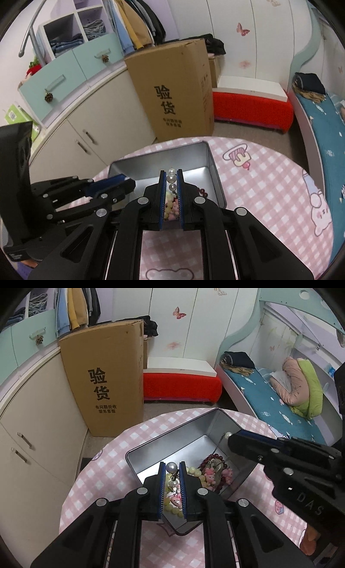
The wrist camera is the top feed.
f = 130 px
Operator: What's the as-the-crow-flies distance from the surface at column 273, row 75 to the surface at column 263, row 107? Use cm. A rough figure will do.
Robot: I get 45 cm.
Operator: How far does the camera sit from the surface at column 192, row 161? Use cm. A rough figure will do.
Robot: Estimated at 20 cm.
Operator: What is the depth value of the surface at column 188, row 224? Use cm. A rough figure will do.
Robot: 6 cm or so.
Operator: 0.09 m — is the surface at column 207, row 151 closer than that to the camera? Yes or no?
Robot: no
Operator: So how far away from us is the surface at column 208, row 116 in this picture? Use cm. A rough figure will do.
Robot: It's 95 cm away.
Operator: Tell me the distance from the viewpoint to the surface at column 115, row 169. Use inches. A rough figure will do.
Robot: Maybe 7 in.
